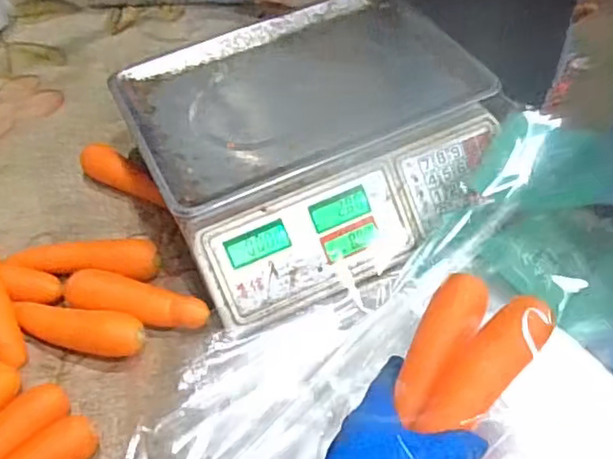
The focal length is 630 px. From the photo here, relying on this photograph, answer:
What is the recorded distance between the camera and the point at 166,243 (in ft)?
2.091

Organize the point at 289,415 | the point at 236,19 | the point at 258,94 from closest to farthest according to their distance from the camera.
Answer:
the point at 289,415, the point at 258,94, the point at 236,19

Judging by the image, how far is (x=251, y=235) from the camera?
55.5 cm

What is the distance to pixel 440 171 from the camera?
1.948 feet

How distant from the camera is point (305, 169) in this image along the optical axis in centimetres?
56.8

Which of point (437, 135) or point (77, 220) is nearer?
point (437, 135)

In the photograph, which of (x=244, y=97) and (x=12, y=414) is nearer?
(x=12, y=414)

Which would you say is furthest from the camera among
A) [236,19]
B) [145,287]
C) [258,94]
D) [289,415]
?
[236,19]

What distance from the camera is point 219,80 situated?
0.653m

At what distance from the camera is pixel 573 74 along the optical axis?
6.111 ft

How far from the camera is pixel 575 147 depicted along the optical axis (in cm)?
55.0

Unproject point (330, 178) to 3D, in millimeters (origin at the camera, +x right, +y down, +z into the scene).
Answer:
(22, -46, 573)

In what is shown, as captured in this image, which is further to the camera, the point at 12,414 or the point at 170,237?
the point at 170,237

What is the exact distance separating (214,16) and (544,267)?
0.586m

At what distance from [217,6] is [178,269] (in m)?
0.454

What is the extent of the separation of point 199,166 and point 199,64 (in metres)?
0.152

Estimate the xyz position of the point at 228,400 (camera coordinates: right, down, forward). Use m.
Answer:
(-0.065, 0.143, 0.520)

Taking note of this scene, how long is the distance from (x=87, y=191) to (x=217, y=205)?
0.220m

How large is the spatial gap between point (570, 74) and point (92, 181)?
1.602 m

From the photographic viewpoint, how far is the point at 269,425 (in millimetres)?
502

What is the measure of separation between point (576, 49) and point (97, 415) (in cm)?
179.9

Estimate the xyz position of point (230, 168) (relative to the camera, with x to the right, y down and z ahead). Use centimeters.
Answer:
(-6.8, -5.5, 56.9)

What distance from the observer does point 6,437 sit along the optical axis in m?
0.508
